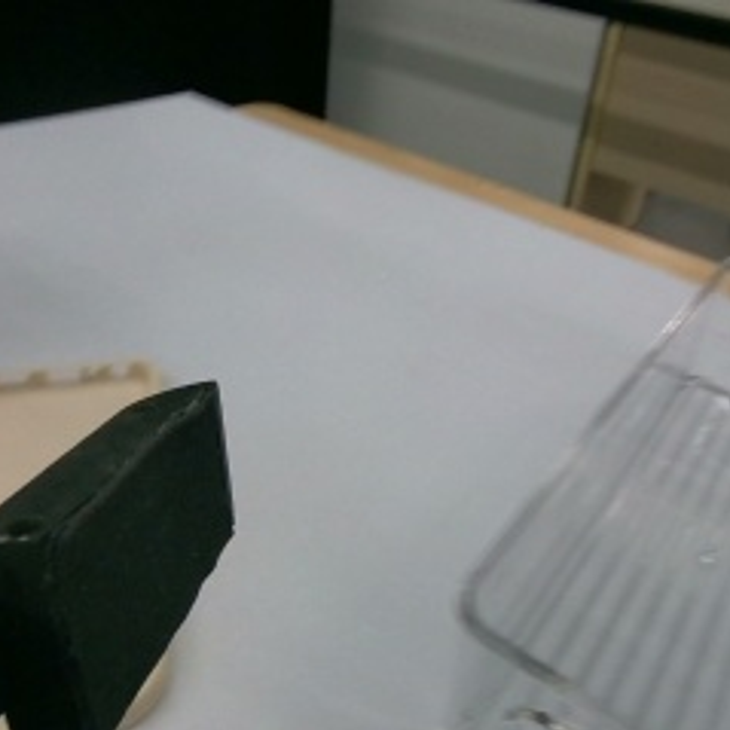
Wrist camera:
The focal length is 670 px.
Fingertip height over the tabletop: 13cm.
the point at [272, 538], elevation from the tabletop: 0cm.
